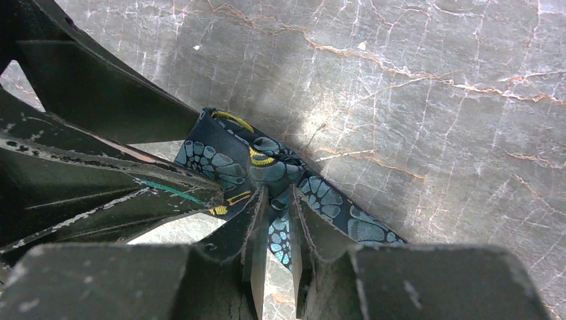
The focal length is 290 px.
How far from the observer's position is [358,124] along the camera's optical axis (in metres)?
0.156

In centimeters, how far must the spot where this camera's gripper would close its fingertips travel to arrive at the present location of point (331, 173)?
3.4

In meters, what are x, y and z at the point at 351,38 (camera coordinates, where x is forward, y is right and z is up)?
(0.154, 0.037, 0.066)

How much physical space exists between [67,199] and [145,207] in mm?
27

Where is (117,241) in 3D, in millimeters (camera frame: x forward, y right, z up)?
(122, -70, -34)

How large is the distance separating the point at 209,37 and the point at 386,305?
191 mm

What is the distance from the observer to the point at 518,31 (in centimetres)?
12.8

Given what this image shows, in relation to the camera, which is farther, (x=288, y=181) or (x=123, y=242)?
(x=288, y=181)

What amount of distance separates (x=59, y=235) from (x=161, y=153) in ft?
0.342

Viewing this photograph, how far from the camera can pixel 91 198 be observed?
108 millimetres

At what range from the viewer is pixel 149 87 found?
0.149 m

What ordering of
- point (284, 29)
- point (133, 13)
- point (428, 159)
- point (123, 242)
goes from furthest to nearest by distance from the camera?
point (133, 13) → point (284, 29) → point (428, 159) → point (123, 242)

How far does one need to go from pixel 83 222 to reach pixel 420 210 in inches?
5.97

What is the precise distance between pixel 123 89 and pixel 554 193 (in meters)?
0.208

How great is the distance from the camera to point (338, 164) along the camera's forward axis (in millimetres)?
161

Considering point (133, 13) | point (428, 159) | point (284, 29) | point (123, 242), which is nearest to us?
point (123, 242)

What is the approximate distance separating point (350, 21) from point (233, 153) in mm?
95

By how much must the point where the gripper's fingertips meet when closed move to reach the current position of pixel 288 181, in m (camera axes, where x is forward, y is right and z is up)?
(-0.002, 0.005, 0.006)

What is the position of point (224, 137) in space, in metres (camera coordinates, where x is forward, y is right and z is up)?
(0.140, -0.027, 0.012)

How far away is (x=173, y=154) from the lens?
202mm

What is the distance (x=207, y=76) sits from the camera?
0.616 feet

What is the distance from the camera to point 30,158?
90mm

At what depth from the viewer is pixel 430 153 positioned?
14.4cm

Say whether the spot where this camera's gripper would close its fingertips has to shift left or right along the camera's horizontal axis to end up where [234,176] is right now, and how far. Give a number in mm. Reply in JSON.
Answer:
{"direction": "left", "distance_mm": 21}

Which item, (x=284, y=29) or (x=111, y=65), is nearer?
(x=111, y=65)

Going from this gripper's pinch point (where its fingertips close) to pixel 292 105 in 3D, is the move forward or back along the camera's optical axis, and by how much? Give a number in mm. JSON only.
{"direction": "forward", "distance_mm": 19}
